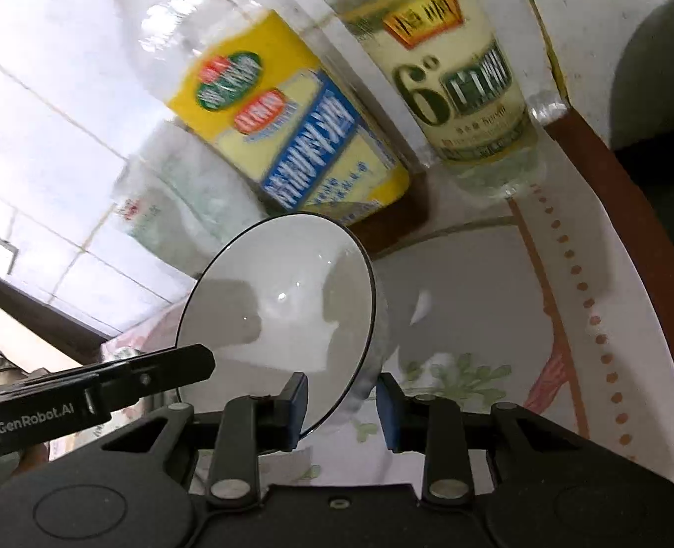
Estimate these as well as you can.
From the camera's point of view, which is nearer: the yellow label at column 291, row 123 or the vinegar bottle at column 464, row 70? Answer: The vinegar bottle sits closer.
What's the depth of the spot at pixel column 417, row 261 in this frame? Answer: That's 220mm.
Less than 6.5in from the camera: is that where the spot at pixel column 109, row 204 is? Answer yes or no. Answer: no
